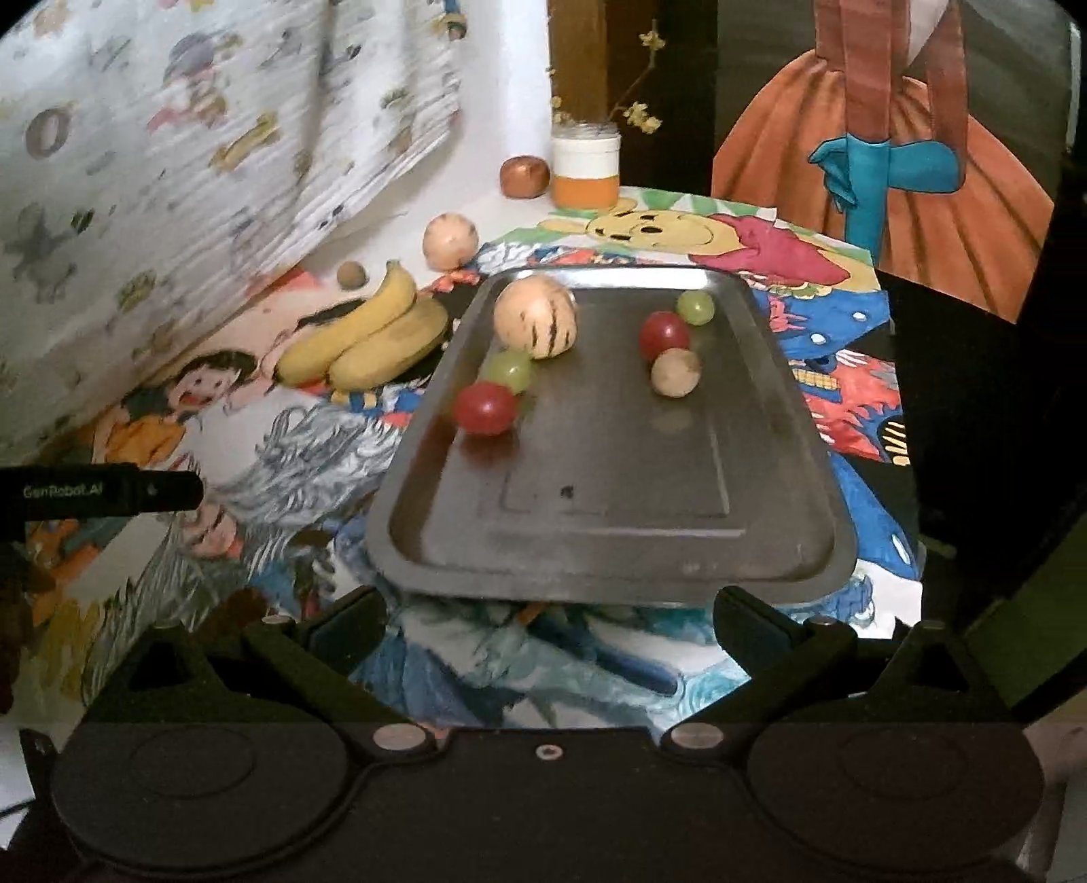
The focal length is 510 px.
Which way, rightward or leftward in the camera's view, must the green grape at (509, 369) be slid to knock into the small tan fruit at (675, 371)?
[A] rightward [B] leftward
A
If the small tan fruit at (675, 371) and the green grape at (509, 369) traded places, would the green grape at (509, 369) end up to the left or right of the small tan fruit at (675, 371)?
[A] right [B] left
A
